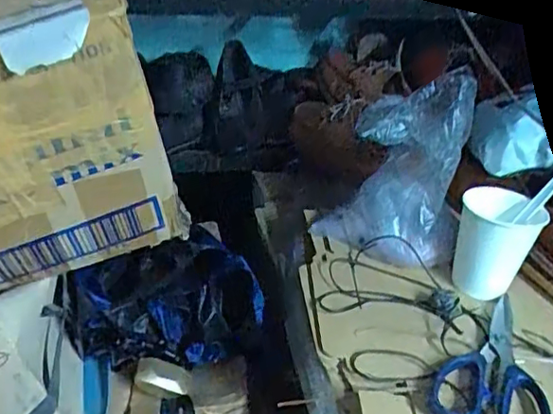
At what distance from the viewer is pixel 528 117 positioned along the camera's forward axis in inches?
23.65

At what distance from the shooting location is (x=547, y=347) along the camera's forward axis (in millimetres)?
483

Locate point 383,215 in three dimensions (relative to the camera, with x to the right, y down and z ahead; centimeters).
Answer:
(10.5, 0.9, 57.6)

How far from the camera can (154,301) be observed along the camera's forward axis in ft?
1.766

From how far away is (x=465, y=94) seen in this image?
518 millimetres

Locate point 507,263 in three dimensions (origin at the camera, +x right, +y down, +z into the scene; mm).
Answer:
(206, 50, 522)

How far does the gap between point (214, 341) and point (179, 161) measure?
0.339 m

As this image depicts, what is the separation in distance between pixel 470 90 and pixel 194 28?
500mm

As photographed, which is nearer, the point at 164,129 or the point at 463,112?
the point at 463,112

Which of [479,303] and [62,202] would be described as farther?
[479,303]

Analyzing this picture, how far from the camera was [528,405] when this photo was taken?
0.421m

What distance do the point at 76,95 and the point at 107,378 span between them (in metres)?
0.300

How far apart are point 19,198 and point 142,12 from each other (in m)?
0.389

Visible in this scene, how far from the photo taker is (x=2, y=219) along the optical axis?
1.331 feet

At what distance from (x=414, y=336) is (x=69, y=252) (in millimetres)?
286

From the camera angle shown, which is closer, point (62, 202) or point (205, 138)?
point (62, 202)

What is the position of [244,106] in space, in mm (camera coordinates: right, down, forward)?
(-48, -154, 893)

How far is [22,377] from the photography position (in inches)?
17.04

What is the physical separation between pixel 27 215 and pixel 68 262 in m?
0.065

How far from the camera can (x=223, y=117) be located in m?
0.876

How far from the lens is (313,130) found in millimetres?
786

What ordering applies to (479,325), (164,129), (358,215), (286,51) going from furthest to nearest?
(286,51), (164,129), (358,215), (479,325)

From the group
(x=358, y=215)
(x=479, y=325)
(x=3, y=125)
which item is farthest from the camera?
(x=358, y=215)
